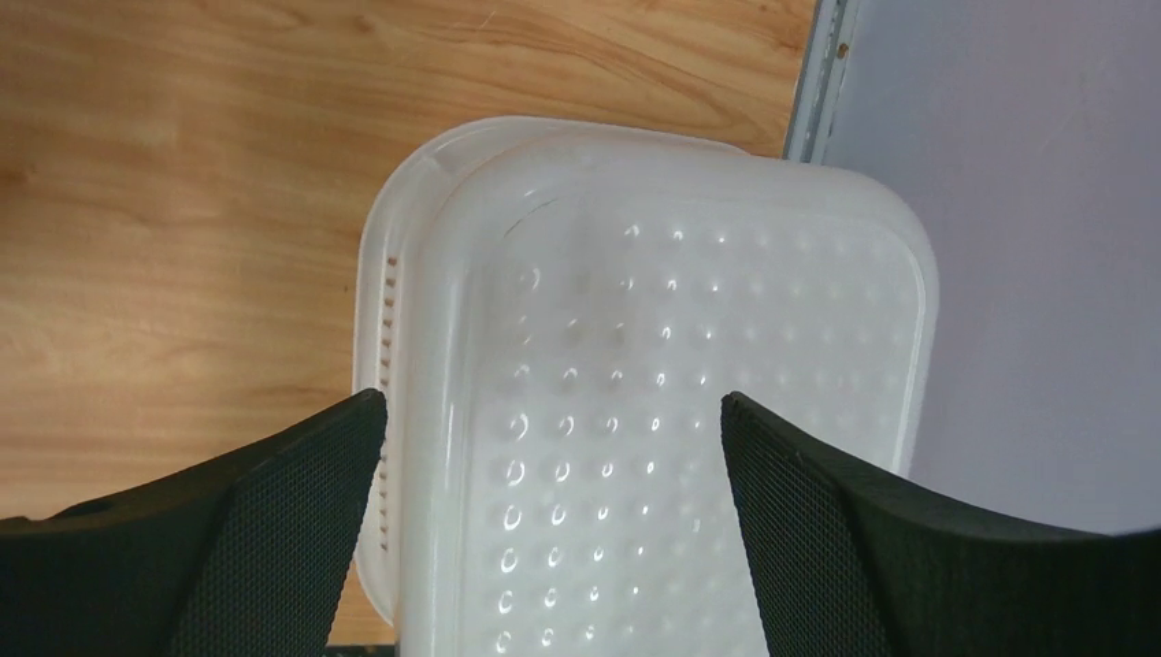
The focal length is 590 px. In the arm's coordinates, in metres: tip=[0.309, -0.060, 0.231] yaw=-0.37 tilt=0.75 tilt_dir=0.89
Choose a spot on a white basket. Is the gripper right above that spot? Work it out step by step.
White basket: at (618, 273)
Going straight down, the gripper lands at: (510, 353)
Error right in the image ≈ 0.039 m
Error up in the image ≈ 0.027 m
Image right, in the arm's axes = (cos(yaw), sin(yaw)) = (cos(-0.37), sin(-0.37)) = (0.932, -0.362)
Image up, in the arm's axes = (-sin(yaw), cos(yaw)) = (0.362, 0.932)
Move = error right · image right + error up · image up = 0.039 · (0.932, -0.362) + 0.027 · (0.362, 0.932) = (0.046, 0.011) m
New position = tip + move = (0.309, -0.060) + (0.046, 0.011) = (0.355, -0.049) m
Distance to move = √(0.046² + 0.011²) = 0.047 m
Lined up (within 0.02 m)? 0.047 ≥ 0.02, so no
